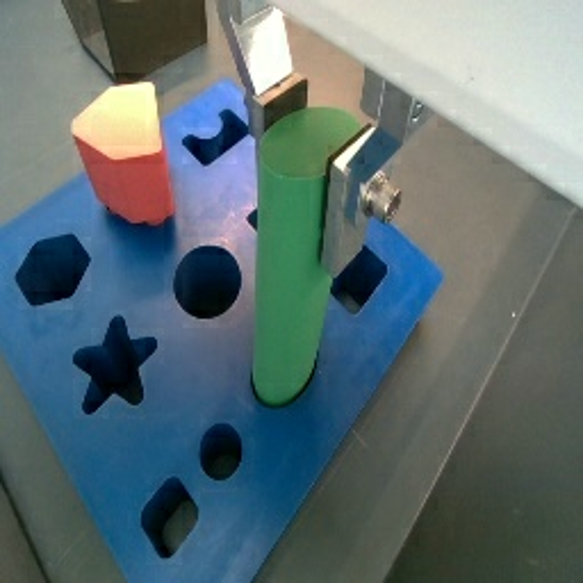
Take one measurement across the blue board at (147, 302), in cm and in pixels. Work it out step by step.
Physical size ≈ 22.8 cm
Edges: (38, 206), (326, 461)
Size in the image = √((326 - 38)² + (461 - 206)²) = 385 px
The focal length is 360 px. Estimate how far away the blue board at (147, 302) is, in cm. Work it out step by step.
Depth = focal length × physical size / size in the image = 360 × 22.8 / 385 = 21.3 cm
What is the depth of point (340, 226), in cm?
11.4
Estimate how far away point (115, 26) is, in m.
0.355
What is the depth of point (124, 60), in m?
0.378
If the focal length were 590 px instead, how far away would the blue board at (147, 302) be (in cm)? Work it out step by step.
Depth = focal length × physical size / size in the image = 590 × 22.8 / 385 = 34.9 cm
